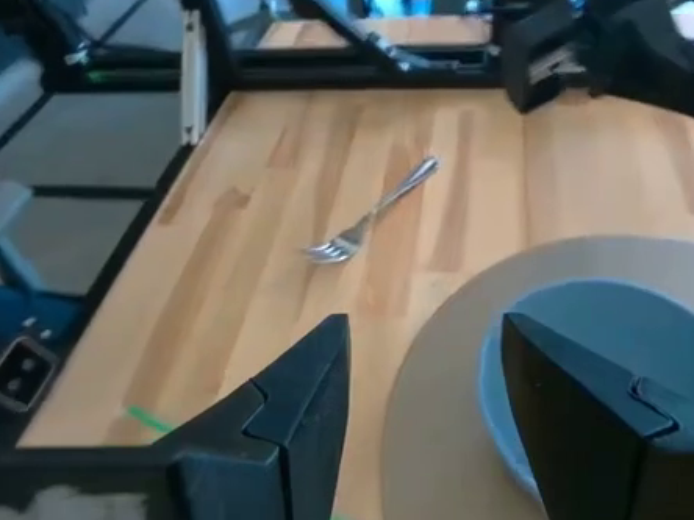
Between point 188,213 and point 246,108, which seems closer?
point 188,213

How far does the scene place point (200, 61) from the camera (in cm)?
60.7

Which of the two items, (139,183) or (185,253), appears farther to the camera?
(139,183)

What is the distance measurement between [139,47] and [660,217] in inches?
28.33

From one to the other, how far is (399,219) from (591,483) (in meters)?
0.412

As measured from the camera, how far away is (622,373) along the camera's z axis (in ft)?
0.245

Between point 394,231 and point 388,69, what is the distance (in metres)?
0.247

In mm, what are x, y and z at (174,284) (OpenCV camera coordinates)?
(-153, 22, 467)

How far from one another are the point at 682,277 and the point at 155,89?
0.661 m

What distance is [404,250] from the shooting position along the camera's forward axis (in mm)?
450

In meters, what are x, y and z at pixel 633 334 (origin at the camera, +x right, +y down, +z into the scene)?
(0.183, 0.048, 0.310)

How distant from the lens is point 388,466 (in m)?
0.332

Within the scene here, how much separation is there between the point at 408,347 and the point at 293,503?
0.330m

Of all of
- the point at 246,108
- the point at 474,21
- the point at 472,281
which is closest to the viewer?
the point at 472,281

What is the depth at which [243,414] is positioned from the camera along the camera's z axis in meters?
0.066

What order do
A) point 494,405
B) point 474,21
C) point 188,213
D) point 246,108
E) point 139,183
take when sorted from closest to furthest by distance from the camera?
point 494,405, point 188,213, point 139,183, point 246,108, point 474,21

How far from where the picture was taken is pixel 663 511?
5.4 cm

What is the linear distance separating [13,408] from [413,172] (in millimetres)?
388

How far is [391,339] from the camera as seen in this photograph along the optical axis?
0.394 metres

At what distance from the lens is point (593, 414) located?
68mm

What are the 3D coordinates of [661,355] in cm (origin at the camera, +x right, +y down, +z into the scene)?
(19.7, 6.0, 30.2)

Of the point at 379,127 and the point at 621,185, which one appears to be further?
the point at 379,127

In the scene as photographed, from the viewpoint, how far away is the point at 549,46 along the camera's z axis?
0.777ft
